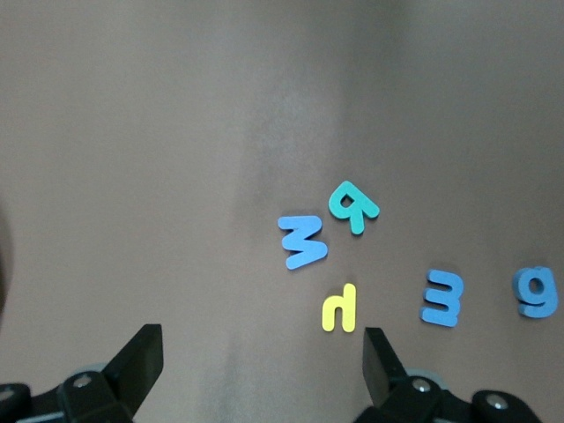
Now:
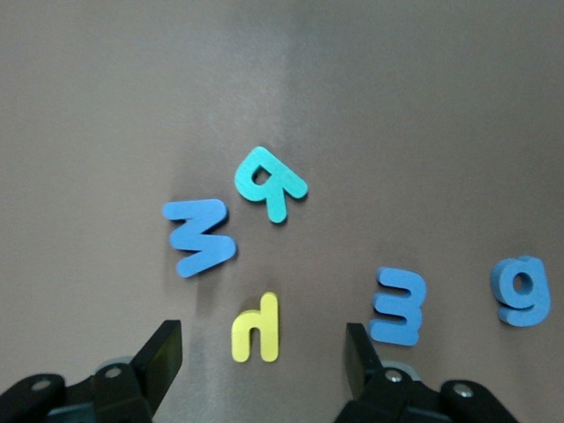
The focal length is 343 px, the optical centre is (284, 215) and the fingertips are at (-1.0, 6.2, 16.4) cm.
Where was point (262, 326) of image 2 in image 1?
[343, 306]
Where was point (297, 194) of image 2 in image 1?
[371, 214]
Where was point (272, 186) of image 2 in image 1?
[354, 208]
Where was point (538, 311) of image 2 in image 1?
[548, 307]
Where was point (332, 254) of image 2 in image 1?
[395, 258]
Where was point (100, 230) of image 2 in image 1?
[232, 234]
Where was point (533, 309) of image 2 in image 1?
[544, 305]
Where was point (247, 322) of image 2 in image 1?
[333, 302]
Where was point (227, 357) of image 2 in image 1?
[318, 327]
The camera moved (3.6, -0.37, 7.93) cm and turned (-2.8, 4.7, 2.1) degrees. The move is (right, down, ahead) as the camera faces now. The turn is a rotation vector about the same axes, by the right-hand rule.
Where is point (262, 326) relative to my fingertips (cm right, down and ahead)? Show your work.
Same point in image 1: (343, 306)
Lens distortion: small
With the camera's turn undone = (343, 306) rotated by (2.8, -4.7, -2.1) degrees = (317, 286)
Parallax in x = 317 − 262 = 55 px
Pixels from centre = 317 − 284 = 33 px
Depth = (focal length × move right − pixels from centre × move ahead) ÷ parallax = (343 × 3.6 − 33 × 7.93) ÷ 55 = (1234.8 − 261.69) ÷ 55 = 973.11 ÷ 55 = 17.7 cm
Right of the camera = (x − centre x) × depth ÷ focal length = (262 − 284) × 17.7 ÷ 343 = -1.1 cm
Down from the camera = (y − centre y) × depth ÷ focal length = (326 − 215) × 17.7 ÷ 343 = 5.7 cm
Offset = (right, down, depth) − fingertips = (-1.1, 5.7, 17.7) − (-1.0, 6.2, 16.4) = (-0.1, -0.5, 1.3) cm
Between the fingers? maybe
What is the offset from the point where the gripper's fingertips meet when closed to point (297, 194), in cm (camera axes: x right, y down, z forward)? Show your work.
Same point in image 1: (371, 214)
Lens distortion: small
With the camera's turn undone = (371, 214) rotated by (2.8, -4.7, -2.1) degrees = (341, 195)
Parallax in x = 341 − 297 = 44 px
Pixels from centre = 341 − 284 = 57 px
Depth = (focal length × move right − pixels from centre × move ahead) ÷ parallax = (343 × 3.6 − 57 × 7.93) ÷ 44 = (1234.8 − 452.01) ÷ 44 = 782.79 ÷ 44 = 17.8 cm
Right of the camera = (x − centre x) × depth ÷ focal length = (297 − 284) × 17.8 ÷ 343 = 0.7 cm
Down from the camera = (y − centre y) × depth ÷ focal length = (194 − 215) × 17.8 ÷ 343 = -1.1 cm
Offset = (right, down, depth) − fingertips = (0.7, -1.1, 17.8) − (-1.0, 6.2, 16.4) = (1.7, -7.3, 1.4) cm
Between the fingers? no
